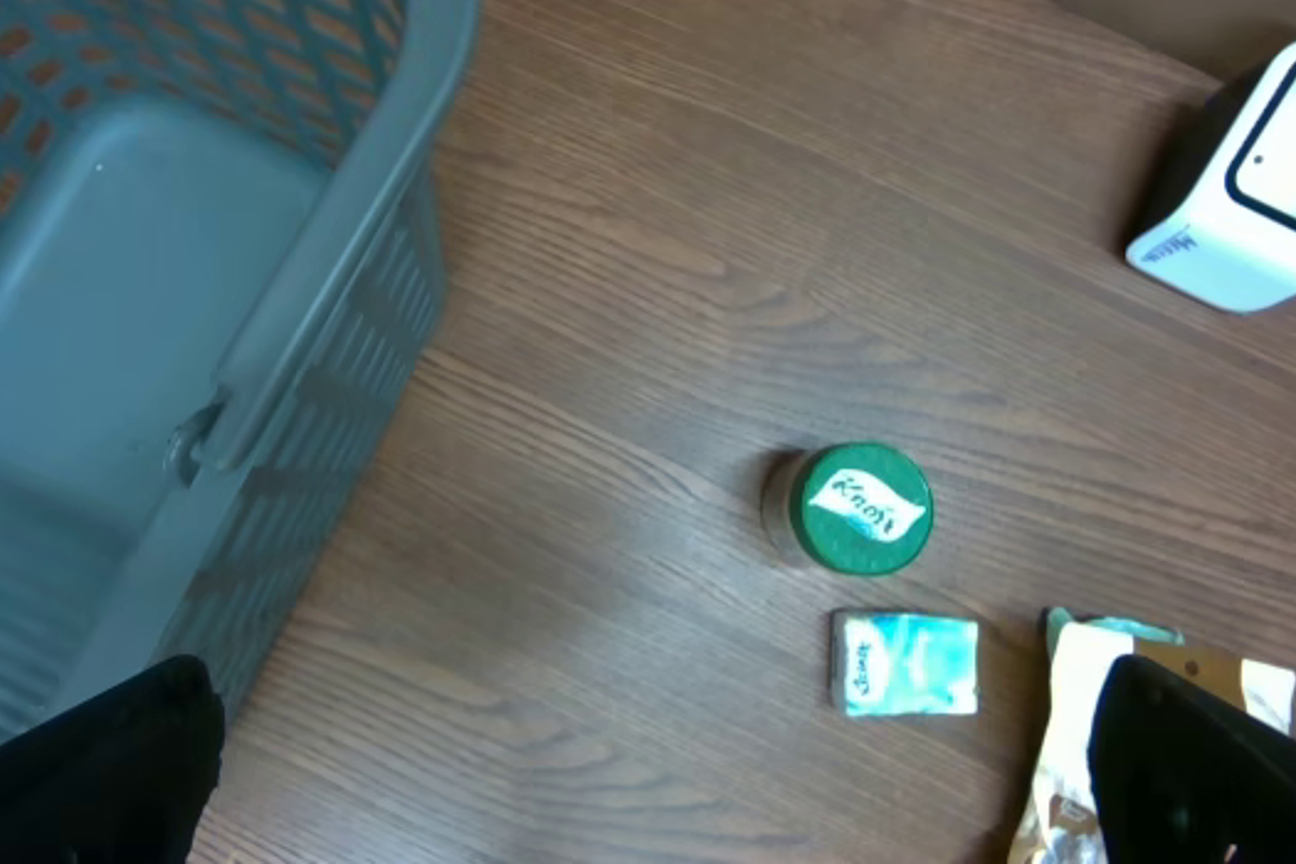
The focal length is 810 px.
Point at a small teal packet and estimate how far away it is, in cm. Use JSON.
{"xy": [899, 652], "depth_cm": 43.6}
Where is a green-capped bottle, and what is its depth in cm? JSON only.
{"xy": [845, 507], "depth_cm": 38.7}
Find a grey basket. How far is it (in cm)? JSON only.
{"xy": [132, 262], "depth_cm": 44.5}
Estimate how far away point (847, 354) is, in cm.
48.2
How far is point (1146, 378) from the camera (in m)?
0.488
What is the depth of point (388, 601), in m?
0.456
